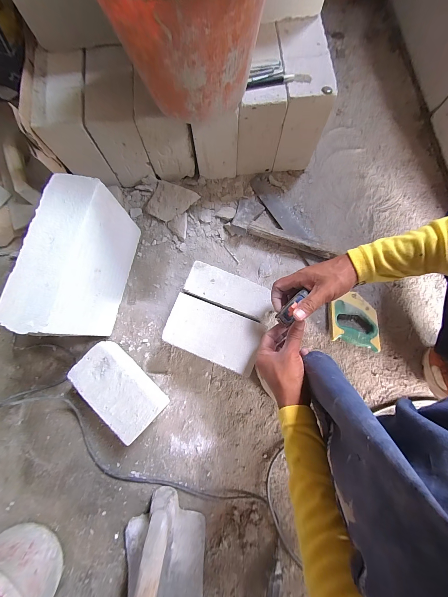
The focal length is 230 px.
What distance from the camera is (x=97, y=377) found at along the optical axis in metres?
0.482

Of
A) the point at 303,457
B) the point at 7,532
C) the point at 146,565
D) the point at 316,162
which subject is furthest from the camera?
the point at 316,162

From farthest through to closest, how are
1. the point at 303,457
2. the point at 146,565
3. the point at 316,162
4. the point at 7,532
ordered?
the point at 316,162
the point at 7,532
the point at 146,565
the point at 303,457

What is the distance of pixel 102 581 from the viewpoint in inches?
18.36

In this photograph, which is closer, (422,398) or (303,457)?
(303,457)

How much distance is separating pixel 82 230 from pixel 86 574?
690mm

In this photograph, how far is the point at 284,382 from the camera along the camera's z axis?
1.134ft

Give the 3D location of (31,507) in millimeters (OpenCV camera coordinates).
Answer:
(-419, 455, 500)

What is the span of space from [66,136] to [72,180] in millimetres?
141

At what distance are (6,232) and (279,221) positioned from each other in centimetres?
72.1

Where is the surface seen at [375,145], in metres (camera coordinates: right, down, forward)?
(0.444, -0.447, 0.674)

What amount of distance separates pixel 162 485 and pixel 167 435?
9.6 cm

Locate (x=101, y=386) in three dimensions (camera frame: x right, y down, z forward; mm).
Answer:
(-254, 182, 476)

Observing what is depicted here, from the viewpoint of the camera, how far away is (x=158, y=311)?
57.7 centimetres

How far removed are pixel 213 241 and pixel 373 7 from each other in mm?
959

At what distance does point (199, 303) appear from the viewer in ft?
1.570

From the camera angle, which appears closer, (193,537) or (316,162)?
(193,537)

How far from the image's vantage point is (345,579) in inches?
8.43

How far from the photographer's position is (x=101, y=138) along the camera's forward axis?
49.4cm

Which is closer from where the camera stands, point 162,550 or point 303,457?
point 303,457

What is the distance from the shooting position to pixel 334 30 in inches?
30.15

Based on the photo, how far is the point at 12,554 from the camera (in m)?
0.408

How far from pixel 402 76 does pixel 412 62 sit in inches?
3.40
